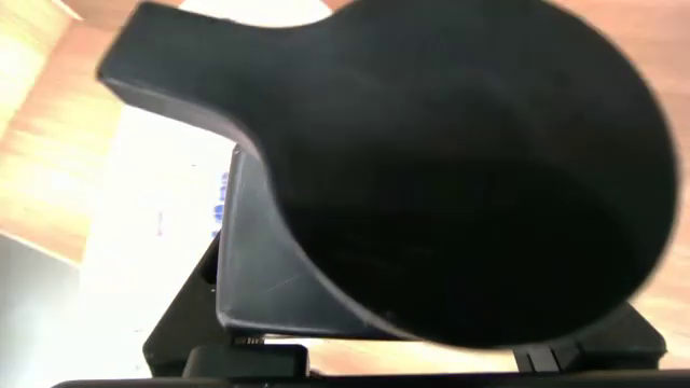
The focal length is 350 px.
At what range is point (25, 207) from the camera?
492 millimetres

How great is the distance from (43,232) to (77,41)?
1.029 feet

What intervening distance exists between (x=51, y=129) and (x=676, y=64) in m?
0.799

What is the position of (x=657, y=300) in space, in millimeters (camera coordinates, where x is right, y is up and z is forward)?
(269, -92, 296)

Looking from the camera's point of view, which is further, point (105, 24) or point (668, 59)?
point (105, 24)

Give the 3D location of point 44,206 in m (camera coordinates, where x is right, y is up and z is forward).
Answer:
(-0.416, -0.019, 0.485)

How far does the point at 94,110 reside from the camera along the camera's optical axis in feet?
1.691

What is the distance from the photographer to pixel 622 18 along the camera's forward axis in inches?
14.91

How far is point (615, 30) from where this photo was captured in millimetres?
377

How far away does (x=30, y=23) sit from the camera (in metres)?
0.504

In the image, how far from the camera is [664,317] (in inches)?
11.47

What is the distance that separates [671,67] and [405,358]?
39.5 centimetres

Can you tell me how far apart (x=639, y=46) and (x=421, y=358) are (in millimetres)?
394

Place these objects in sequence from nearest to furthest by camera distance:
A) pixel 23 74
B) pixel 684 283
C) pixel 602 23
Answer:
1. pixel 684 283
2. pixel 602 23
3. pixel 23 74

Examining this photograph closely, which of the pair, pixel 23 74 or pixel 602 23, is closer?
pixel 602 23

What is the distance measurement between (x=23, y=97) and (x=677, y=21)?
33.27 inches

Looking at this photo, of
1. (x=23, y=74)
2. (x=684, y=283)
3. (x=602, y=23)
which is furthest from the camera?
(x=23, y=74)

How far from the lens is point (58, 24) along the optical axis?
1.756ft

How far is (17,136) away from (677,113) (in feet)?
2.759

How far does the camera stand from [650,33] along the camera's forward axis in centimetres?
36.7

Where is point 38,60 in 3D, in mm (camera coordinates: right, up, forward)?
(-459, 199, 524)

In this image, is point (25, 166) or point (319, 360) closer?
point (319, 360)

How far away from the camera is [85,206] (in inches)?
18.47
